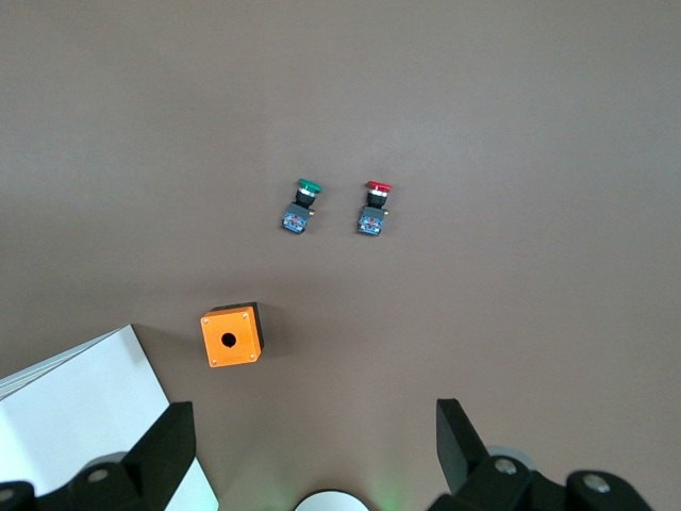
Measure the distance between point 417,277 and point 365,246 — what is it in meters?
0.097

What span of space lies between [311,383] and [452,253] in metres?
0.315

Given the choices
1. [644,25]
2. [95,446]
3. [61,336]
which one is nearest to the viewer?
[95,446]

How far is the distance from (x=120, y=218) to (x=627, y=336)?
0.843 m

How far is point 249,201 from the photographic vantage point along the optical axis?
644 mm

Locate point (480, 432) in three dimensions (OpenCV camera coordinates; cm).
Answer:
(23.4, 29.9, 69.7)

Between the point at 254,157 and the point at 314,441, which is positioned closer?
the point at 254,157

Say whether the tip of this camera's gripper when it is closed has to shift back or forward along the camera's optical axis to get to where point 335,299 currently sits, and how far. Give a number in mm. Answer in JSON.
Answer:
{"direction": "forward", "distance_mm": 502}

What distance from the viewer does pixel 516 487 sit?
0.319ft

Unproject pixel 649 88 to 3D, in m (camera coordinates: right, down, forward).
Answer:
(0.462, -0.254, 0.615)

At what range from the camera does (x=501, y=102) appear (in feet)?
2.034

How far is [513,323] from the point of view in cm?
66.9

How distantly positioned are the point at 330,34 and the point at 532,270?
480 mm

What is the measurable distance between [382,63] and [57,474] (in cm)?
65.7

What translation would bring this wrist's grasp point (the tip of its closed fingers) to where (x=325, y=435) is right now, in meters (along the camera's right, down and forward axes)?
(-0.020, 0.245, 0.536)

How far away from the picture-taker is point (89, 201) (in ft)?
2.119

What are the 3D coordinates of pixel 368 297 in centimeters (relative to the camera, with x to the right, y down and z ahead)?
(4.1, 6.5, 66.5)

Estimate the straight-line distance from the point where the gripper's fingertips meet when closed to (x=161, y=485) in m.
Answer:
0.061

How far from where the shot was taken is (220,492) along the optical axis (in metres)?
0.716

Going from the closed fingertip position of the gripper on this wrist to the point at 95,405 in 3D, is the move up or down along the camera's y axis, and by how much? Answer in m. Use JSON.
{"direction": "down", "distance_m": 0.128}

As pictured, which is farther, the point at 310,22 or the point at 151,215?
the point at 151,215

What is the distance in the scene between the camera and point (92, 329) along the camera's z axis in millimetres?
675

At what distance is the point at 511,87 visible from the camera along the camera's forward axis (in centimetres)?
61.6

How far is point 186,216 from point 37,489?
1.266 feet

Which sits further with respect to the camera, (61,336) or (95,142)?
(61,336)

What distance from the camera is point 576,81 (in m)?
0.614

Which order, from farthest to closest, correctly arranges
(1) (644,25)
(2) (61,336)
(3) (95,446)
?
(2) (61,336), (1) (644,25), (3) (95,446)
